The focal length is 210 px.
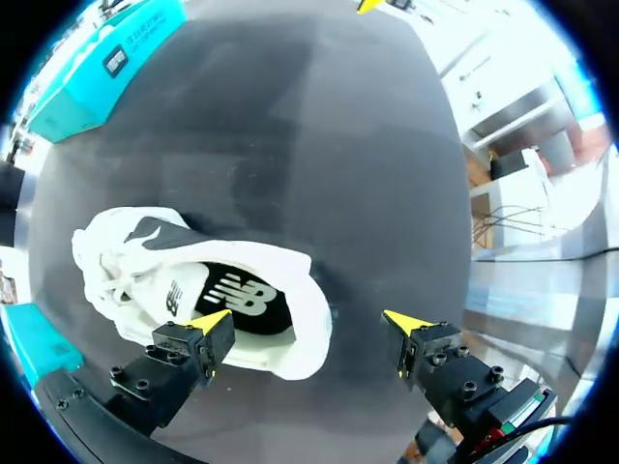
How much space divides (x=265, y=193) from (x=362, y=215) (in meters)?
0.110

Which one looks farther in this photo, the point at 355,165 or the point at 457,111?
the point at 457,111

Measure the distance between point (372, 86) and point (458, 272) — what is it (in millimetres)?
320

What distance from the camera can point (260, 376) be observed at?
19.2 cm

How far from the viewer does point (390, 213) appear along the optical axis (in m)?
0.233

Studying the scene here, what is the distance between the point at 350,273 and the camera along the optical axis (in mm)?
219

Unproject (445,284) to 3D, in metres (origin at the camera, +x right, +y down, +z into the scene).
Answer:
(0.196, 0.069, 0.239)

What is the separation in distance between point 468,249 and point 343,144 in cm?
25.2

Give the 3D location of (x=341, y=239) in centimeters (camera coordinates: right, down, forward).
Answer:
(3.7, 0.3, 22.0)

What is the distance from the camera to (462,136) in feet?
3.887

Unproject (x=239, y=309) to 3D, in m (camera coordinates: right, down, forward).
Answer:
(-0.057, 0.060, 0.155)

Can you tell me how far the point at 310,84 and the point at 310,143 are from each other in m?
0.108

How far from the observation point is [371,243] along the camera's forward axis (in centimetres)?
22.6

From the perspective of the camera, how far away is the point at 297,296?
0.376ft

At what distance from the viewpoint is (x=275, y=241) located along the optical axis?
0.209 metres

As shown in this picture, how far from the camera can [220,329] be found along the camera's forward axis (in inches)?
3.31

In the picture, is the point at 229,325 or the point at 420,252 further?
the point at 420,252

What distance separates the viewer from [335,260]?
8.55 inches

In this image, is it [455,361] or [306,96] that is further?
[306,96]

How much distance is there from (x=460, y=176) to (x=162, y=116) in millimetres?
473

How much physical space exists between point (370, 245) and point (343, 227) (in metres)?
0.038

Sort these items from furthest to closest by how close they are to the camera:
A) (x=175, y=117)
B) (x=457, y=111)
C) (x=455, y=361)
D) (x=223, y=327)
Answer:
(x=457, y=111), (x=175, y=117), (x=223, y=327), (x=455, y=361)

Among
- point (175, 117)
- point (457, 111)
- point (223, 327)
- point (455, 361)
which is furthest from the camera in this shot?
point (457, 111)
